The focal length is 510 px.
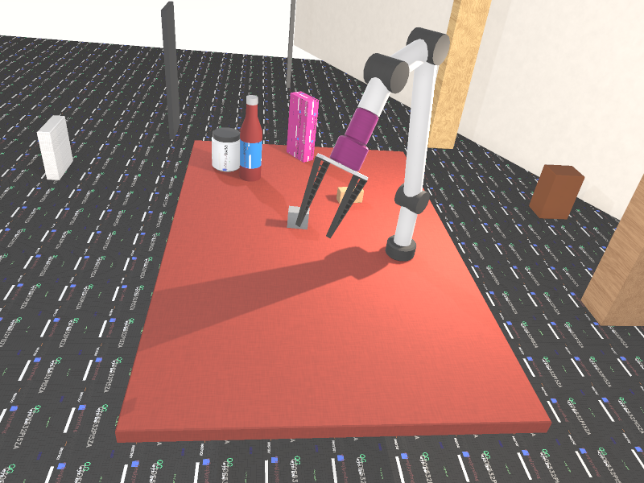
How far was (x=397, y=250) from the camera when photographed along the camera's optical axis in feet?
3.810

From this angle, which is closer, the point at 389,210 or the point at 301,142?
the point at 389,210

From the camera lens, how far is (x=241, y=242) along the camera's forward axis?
1177 mm

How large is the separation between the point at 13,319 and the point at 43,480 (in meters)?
0.753

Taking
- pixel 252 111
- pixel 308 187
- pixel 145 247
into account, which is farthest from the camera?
pixel 145 247

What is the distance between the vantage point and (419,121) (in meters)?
0.974

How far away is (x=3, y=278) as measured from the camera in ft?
7.163

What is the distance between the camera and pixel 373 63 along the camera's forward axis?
32.99 inches

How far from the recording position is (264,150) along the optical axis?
161.6 cm

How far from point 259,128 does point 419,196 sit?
1.676 feet

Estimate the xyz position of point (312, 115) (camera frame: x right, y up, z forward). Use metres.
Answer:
(-0.027, 0.370, 1.498)

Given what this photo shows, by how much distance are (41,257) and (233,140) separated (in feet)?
4.679

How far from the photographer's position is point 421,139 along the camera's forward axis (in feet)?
3.282

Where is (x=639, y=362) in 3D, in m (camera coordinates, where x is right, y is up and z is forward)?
(1.338, -0.511, 2.149)

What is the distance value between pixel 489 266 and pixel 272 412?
207.1 cm

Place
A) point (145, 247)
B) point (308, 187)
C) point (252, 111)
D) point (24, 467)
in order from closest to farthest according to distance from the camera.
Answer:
point (308, 187)
point (252, 111)
point (24, 467)
point (145, 247)

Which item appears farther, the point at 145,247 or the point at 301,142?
the point at 145,247

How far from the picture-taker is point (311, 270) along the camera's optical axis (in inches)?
43.86

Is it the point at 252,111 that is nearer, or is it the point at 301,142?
the point at 252,111

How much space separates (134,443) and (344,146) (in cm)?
126.9

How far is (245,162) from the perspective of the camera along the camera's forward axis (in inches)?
55.06

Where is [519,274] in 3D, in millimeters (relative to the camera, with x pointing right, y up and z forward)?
(1007, -170, 2599)

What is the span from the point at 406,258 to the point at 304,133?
1.833 feet
